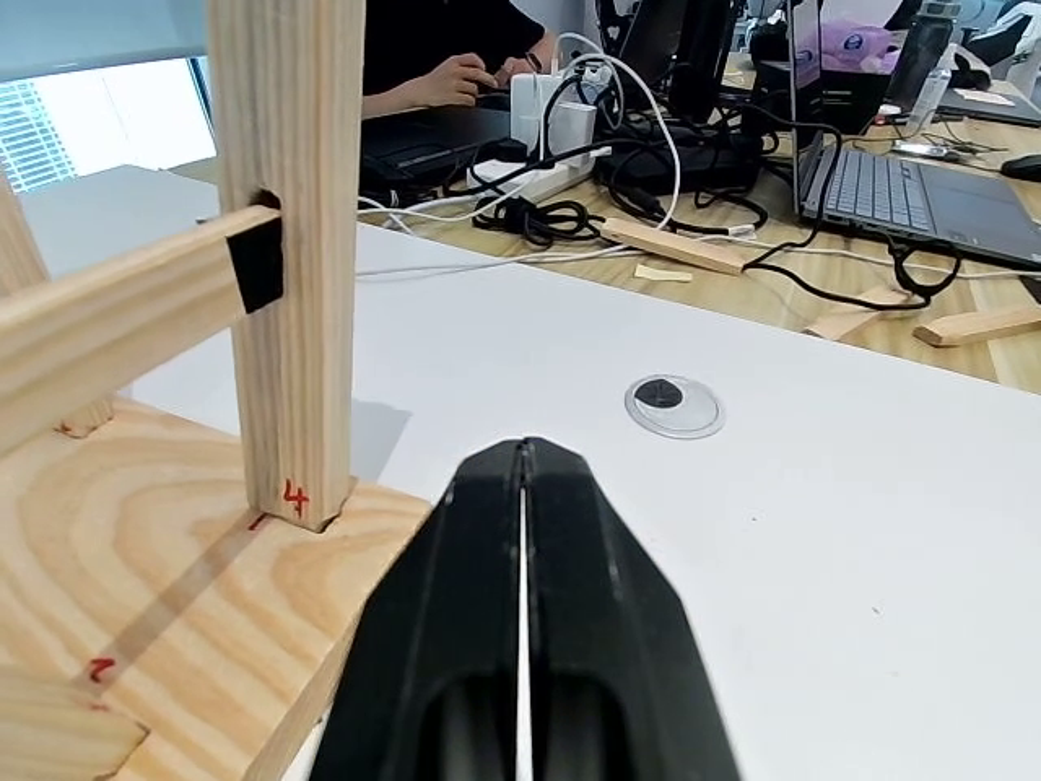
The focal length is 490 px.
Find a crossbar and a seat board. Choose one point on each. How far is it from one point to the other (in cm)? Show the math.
Crossbar: at (114, 326), depth ≈ 11.1 cm
Seat board: at (163, 604), depth ≈ 17.9 cm
Gap across the image ≈ 9.6 cm
Depth gap = 17.9 − 11.1 = 6.8 cm
Distance = √(gap across the image² + depth gap²) = √(9.6² + 6.8²) = 11.8 cm
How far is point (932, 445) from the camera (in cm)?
27.2
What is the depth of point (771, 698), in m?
0.175
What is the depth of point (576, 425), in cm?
27.9
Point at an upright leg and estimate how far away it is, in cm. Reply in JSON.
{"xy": [290, 244], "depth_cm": 14.8}
